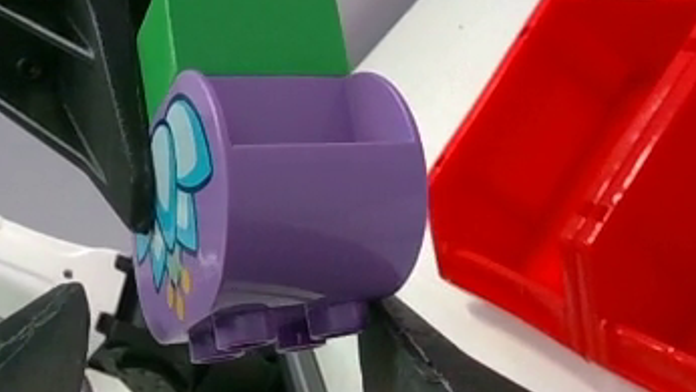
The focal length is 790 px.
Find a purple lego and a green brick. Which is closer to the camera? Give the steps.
Purple lego: at (288, 208), depth: about 11.0 cm
Green brick: at (208, 25), depth: about 13.1 cm
Compare the depths: 11.0 < 13.1
Closer: purple lego
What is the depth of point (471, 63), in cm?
61.5
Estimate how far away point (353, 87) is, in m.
0.129
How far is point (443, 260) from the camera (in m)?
0.466
